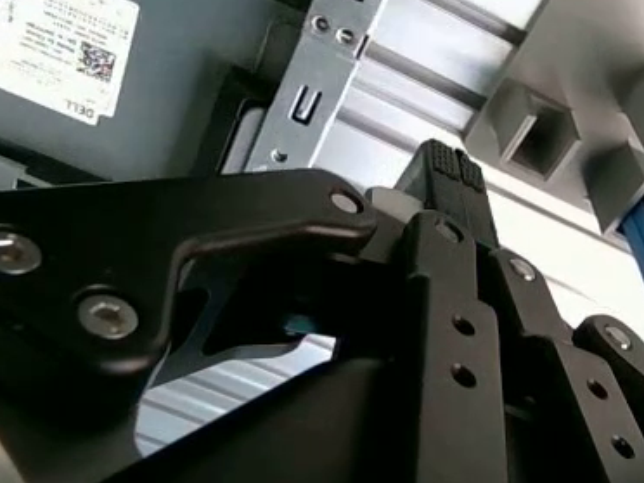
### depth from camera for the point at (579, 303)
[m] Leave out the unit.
0.422

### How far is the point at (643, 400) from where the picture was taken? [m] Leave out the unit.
0.105

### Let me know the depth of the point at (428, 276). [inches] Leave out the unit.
4.0

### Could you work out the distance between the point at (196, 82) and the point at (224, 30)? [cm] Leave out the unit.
1.9

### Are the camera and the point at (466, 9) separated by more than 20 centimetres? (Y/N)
Y.

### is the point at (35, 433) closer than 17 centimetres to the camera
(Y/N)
Y.

